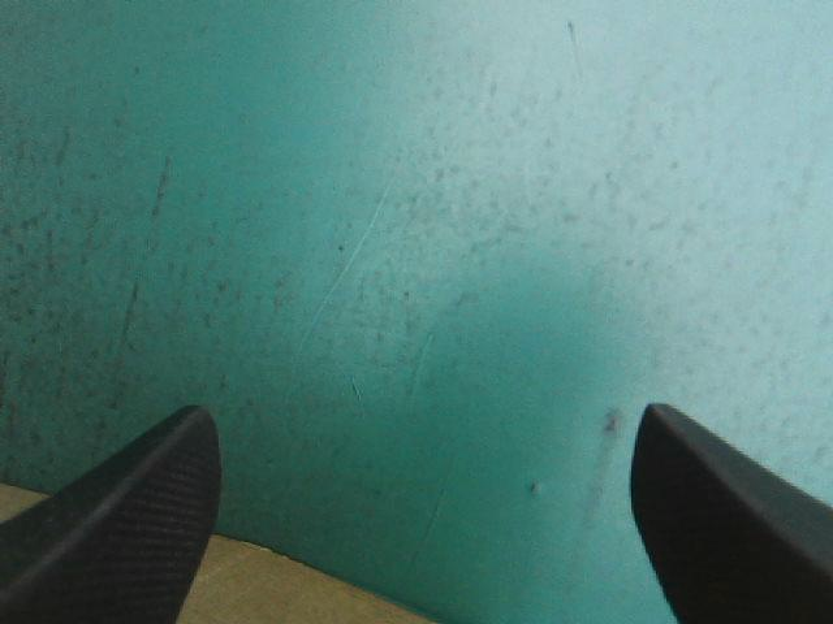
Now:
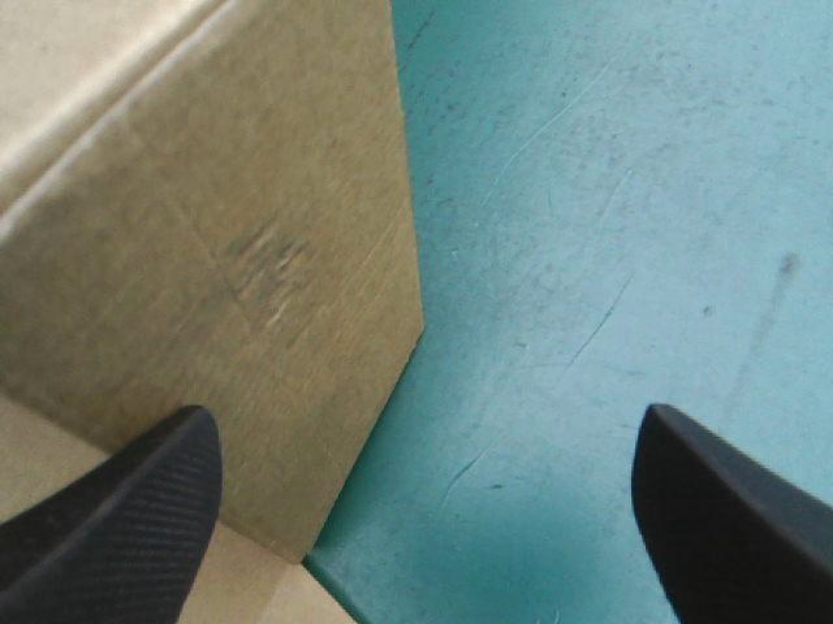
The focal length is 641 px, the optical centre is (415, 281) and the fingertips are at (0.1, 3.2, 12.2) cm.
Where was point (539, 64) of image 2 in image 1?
[306, 213]
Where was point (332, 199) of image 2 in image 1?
out of view
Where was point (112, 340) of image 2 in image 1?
out of view
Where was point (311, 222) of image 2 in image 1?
out of view
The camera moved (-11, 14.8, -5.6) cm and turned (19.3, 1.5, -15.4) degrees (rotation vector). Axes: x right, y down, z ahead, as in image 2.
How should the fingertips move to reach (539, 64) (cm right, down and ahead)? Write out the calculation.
Same point in image 1: (306, 213)
Lens distortion: small
With the camera's turn undone = (306, 213) rotated by (-19.3, -1.5, 15.4) degrees = (280, 400)
Parallax in y = 400 − 64 = 336 px
Pixels from centre = 400 − 281 = 119 px
Depth = (focal length × move down − pixels from centre × move ahead) ÷ parallax = (641 × 14.8 − 119 × (-5.6)) ÷ 336 = (9486.8 − (-666.4)) ÷ 336 = 10153.2 ÷ 336 = 30.2 cm
Right of the camera = (x − centre x) × depth ÷ focal length = (539 − 415) × 30.2 ÷ 641 = 5.8 cm
Down from the camera = (y − centre y) × depth ÷ focal length = (64 − 281) × 30.2 ÷ 641 = -10.2 cm
Offset = (right, down, depth) − fingertips = (5.8, -10.2, 30.2) − (0.1, 3.2, 12.2) = (5.7, -13.4, 18.0) cm
If I closed now, would that point be between the fingertips? no
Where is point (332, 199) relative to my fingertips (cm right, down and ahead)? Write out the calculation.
Same point in image 1: out of view, so can't triangulate
Depth ≈ 13.8 cm
Right of the camera = (x − centre x) × depth ÷ focal length = (332 − 415) × 13.8 ÷ 641 = -1.8 cm
Down from the camera = (y − centre y) × depth ÷ focal length = (199 − 281) × 13.8 ÷ 641 = -1.8 cm
Offset = (right, down, depth) − fingertips = (-1.8, -1.8, 13.8) − (0.1, 3.2, 12.2) = (-1.9, -5.0, 1.6) cm
If I closed now, would that point be between the fingertips? no
